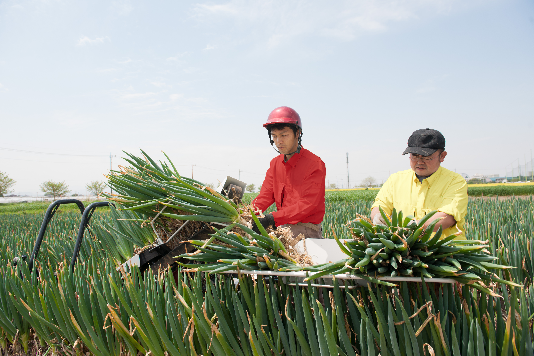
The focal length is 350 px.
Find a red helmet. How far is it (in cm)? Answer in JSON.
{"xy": [285, 119], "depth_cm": 208.6}
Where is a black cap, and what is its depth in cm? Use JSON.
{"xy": [425, 142], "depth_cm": 196.2}
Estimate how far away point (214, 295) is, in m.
1.399
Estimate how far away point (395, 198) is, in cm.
221.5
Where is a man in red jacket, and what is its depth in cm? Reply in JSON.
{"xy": [292, 179], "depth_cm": 230.7}
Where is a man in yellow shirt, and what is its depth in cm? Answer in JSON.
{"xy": [425, 186], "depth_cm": 208.1}
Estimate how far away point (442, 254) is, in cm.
113.3
